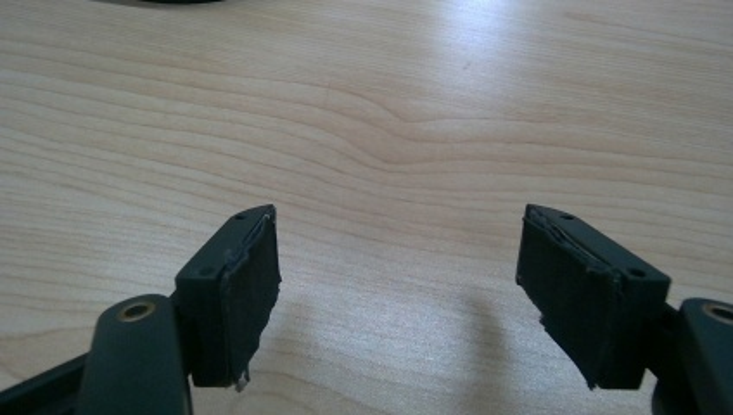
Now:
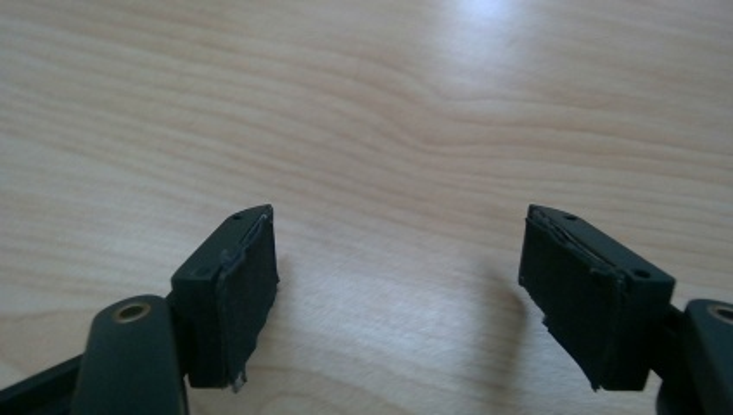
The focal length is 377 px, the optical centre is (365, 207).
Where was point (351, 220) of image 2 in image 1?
[317, 236]
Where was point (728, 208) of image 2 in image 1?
[664, 207]
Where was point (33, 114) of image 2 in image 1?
[36, 157]
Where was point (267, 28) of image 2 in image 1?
[243, 66]
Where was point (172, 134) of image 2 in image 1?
[157, 167]
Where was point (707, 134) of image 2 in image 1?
[648, 139]
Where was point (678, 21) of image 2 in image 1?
[624, 36]
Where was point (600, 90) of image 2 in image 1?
[549, 105]
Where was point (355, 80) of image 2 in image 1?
[322, 109]
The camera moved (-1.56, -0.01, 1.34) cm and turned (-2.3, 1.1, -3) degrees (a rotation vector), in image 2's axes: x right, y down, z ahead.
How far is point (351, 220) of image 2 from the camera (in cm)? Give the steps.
Match in image 1: (317, 236)
Lens distortion: small
Without the rotation = (317, 236) rotated by (2.3, -1.1, 3) degrees = (309, 218)
Disparity in x = 309 − 351 = -42 px
Pixels from centre = 309 − 365 = -56 px
Depth = (focal length × move right − pixels from centre × move ahead) / disparity = (377 × (-1.56) − (-56) × 1.34) / (-42) = (-588.12 − (-75.04)) / (-42) = -513.08 / (-42) = 12.2 cm
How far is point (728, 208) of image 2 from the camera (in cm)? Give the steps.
Match in image 1: (664, 207)
Lens distortion: small
Without the rotation = (664, 207) rotated by (2.3, -1.1, 3) degrees = (652, 207)
Disparity in x = 652 − 728 = -76 px
Pixels from centre = 652 − 365 = 287 px
Depth = (focal length × move right − pixels from centre × move ahead) / disparity = (377 × (-1.56) − 287 × 1.34) / (-76) = (-588.12 − 384.58) / (-76) = -972.7 / (-76) = 12.8 cm
